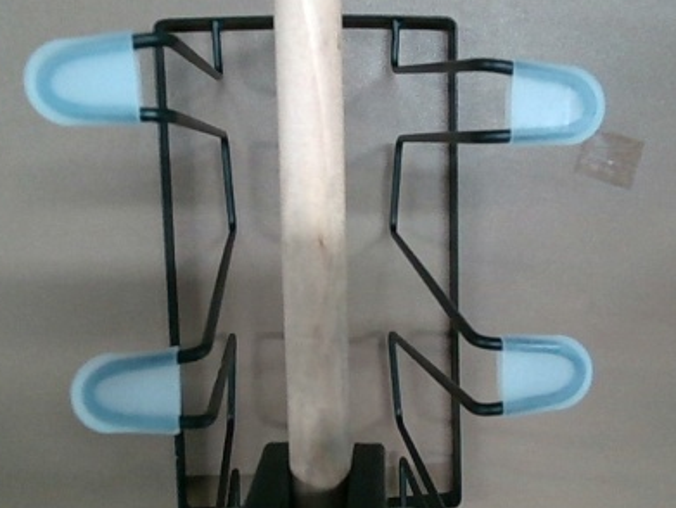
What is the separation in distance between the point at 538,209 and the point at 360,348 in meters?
0.106

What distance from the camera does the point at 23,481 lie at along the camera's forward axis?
32.4cm

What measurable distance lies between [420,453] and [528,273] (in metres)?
0.101

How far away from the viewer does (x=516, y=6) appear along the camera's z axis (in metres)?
0.298

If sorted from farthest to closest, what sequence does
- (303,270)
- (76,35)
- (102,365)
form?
1. (76,35)
2. (102,365)
3. (303,270)

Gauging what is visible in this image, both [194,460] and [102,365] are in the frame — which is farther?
[194,460]

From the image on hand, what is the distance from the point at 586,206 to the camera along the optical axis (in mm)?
311

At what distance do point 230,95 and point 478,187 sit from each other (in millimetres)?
120

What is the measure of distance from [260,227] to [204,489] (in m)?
0.129

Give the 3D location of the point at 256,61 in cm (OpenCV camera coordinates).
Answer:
(-3.6, -8.7, 29.9)

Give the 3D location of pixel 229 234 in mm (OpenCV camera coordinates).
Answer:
(-50, -9, 310)

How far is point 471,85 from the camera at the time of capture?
30.1 centimetres

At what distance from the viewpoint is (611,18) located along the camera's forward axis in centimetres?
29.9

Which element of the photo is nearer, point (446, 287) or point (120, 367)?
point (120, 367)

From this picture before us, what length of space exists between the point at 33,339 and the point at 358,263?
0.154m

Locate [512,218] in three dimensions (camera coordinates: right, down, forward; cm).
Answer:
(8.2, -1.7, 31.1)

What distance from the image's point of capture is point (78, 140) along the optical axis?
302 mm

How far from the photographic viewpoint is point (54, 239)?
308 mm

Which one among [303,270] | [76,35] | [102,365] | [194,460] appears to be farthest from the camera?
[194,460]

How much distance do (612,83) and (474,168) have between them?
76 millimetres

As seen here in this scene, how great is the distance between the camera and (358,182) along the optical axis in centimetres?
30.7

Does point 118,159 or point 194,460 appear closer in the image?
point 118,159

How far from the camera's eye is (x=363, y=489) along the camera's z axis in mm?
139
